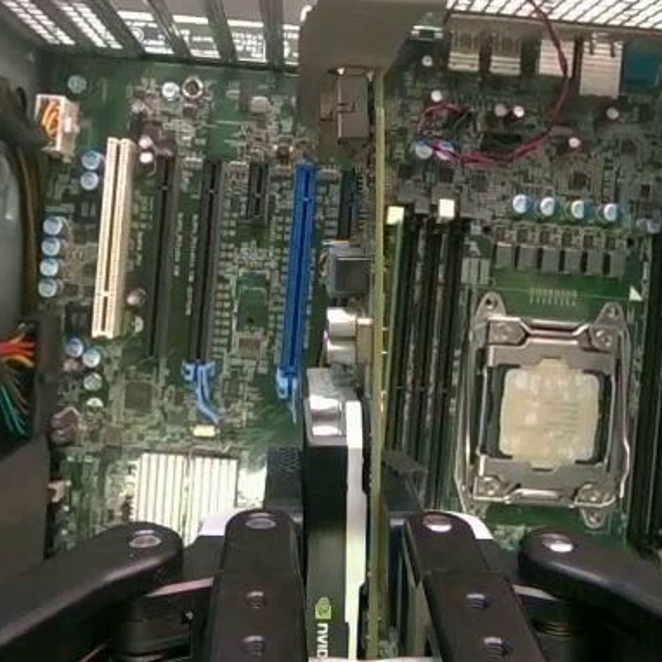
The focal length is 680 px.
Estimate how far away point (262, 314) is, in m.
0.307
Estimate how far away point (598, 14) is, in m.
0.261
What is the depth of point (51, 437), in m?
0.300
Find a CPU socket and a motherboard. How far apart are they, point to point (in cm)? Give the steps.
CPU socket: at (543, 439), depth ≈ 30.2 cm
Motherboard: at (567, 264), depth ≈ 30.5 cm
Offset in the image plane ≈ 7.9 cm
Depth offset = 30.5 - 30.2 = 0.3 cm
Total distance = √(offset in the image plane² + depth offset²) = √(7.9² + 0.3²) = 7.9 cm
